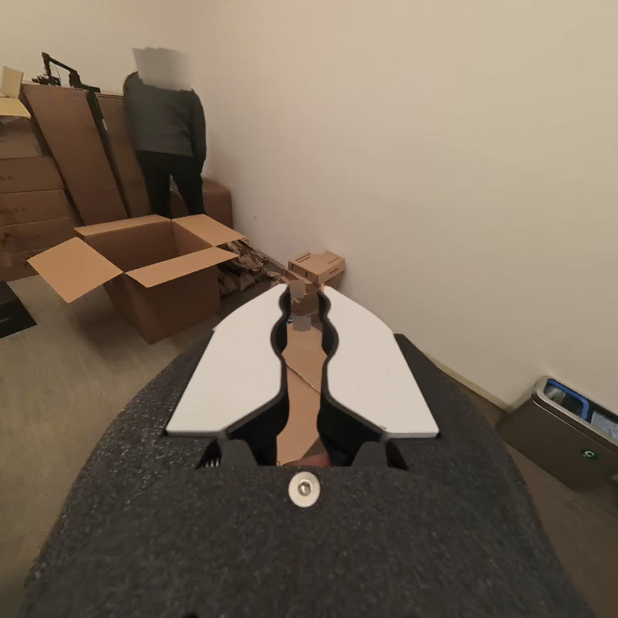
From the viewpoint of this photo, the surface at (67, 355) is 155 centimetres away.
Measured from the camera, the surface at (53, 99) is 172 centimetres away.
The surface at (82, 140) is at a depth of 191 centimetres.
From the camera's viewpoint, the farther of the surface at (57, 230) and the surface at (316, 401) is the surface at (57, 230).
